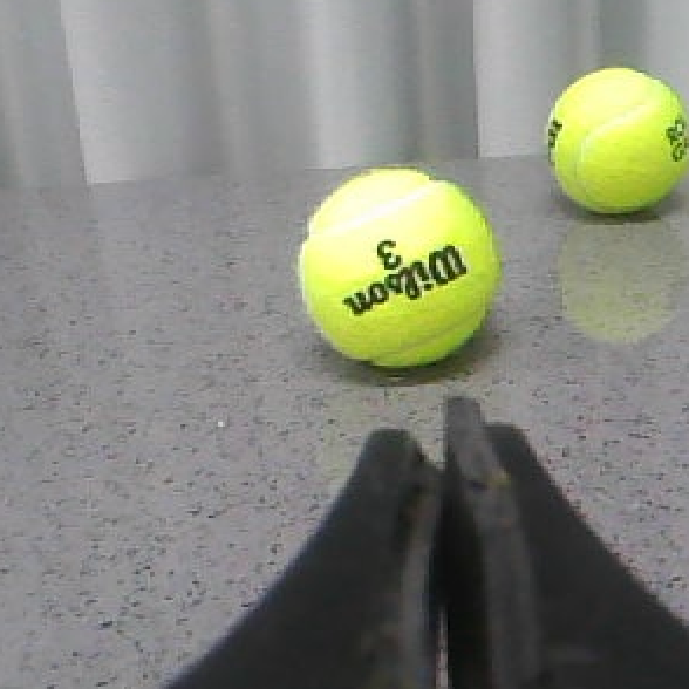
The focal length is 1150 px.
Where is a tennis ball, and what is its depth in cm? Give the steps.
Position in the image: (401, 268)
Opposite edges: (305, 238), (490, 299)
Apparent span = √((490 - 305)² + (299 - 238)²) = 195 px
Actual span ≈ 6.5 cm
Depth = focal length · actual span / apparent span = 1150 · 6.5 / 195 = 38.3 cm
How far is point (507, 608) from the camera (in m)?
0.084
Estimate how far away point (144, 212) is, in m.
0.609
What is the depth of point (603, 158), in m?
0.519
